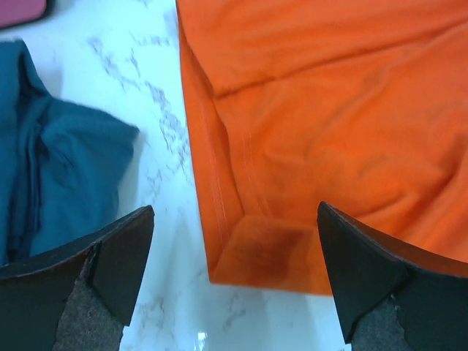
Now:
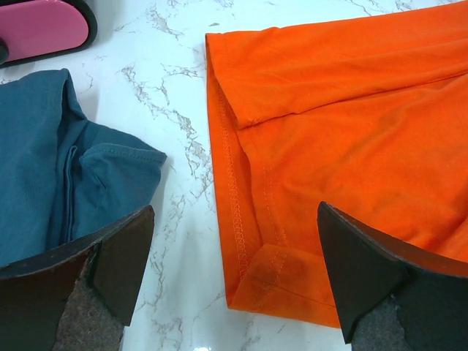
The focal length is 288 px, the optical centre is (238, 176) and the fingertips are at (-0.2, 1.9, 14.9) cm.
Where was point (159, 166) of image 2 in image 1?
[131, 141]
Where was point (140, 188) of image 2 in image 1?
[110, 164]
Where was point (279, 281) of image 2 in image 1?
[262, 252]
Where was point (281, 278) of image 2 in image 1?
[265, 250]
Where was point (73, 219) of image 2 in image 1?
[39, 201]
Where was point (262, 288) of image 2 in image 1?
[245, 261]
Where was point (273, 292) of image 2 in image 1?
[256, 264]
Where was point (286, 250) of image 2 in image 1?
[269, 220]
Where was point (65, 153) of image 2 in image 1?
[26, 132]
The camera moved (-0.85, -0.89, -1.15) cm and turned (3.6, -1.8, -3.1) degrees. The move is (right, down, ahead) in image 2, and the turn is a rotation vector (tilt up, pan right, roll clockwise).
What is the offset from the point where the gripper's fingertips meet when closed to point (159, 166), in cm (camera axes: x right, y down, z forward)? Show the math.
Same point in image 1: (131, 141)
Lens distortion: small
Without the rotation = (131, 141) rotated by (-3.6, 1.8, 3.1) degrees = (143, 154)
Disparity in x = 143 - 159 = -16 px
Pixels from centre = 143 - 238 = -95 px
Depth = (focal length * move right - pixels from centre * move ahead) / disparity = (288 * (-0.85) - (-95) * (-1.15)) / (-16) = (-244.8 - 109.25) / (-16) = -354.05 / (-16) = 22.1 cm
Right of the camera = (x - centre x) * depth / focal length = (159 - 238) * 22.1 / 288 = -6.1 cm
Down from the camera = (y - centre y) * depth / focal length = (166 - 176) * 22.1 / 288 = -0.8 cm
From the fingertips = (right, down, depth) - fingertips = (-6.1, -0.8, 22.1) - (-0.2, 1.9, 14.9) = (-5.9, -2.7, 7.2) cm
Between the fingers? no
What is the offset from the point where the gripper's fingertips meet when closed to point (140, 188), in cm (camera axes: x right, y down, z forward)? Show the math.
Same point in image 1: (110, 164)
Lens distortion: small
Without the rotation = (110, 164) rotated by (-3.6, 1.8, 3.1) degrees = (121, 176)
Disparity in x = 121 - 140 = -19 px
Pixels from centre = 121 - 238 = -117 px
Depth = (focal length * move right - pixels from centre * move ahead) / disparity = (288 * (-0.85) - (-117) * (-1.15)) / (-19) = (-244.8 - 134.55) / (-19) = -379.35 / (-19) = 20.0 cm
Right of the camera = (x - centre x) * depth / focal length = (140 - 238) * 20.0 / 288 = -6.8 cm
Down from the camera = (y - centre y) * depth / focal length = (188 - 176) * 20.0 / 288 = 0.8 cm
From the fingertips = (right, down, depth) - fingertips = (-6.8, 0.8, 20.0) - (-0.2, 1.9, 14.9) = (-6.6, -1.1, 5.1) cm
Between the fingers? no
